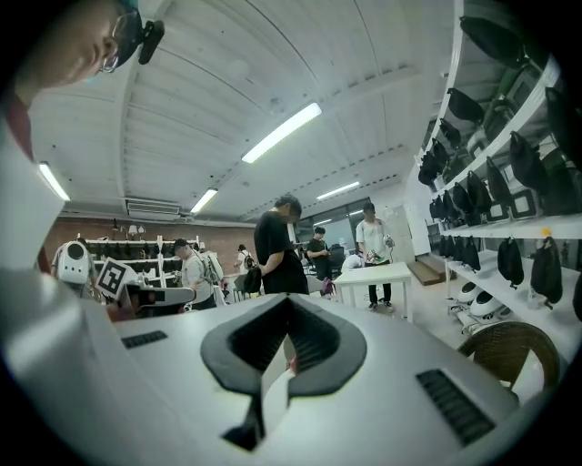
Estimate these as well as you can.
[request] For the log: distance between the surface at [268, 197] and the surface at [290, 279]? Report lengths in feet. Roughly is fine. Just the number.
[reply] 11
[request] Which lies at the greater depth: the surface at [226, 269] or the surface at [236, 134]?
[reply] surface at [226, 269]
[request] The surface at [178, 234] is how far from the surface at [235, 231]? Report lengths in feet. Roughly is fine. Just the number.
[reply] 7
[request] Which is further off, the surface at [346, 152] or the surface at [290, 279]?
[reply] surface at [346, 152]
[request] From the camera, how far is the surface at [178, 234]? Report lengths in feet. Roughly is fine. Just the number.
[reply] 11
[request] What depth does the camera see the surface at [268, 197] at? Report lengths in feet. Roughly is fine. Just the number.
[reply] 13
